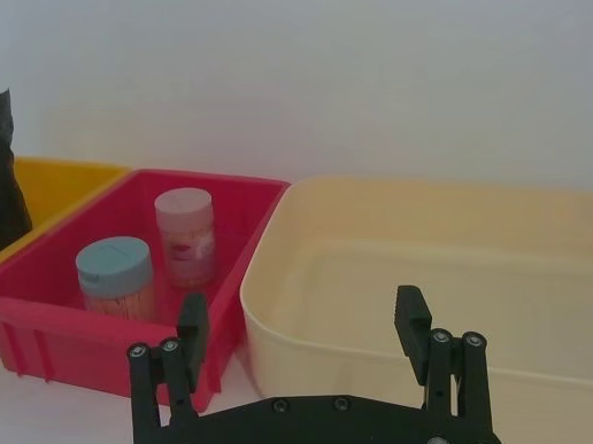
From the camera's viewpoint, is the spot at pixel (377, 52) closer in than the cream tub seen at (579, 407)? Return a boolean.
False
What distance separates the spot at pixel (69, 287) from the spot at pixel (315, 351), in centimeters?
Best guess: 25.6 centimeters.
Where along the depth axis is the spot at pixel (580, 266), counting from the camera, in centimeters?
That's 44.1 centimeters.
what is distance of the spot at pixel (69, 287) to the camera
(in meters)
Depth: 0.388 meters.
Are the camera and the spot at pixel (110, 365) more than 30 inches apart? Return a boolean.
False
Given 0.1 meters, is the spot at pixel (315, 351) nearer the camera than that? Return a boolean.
False
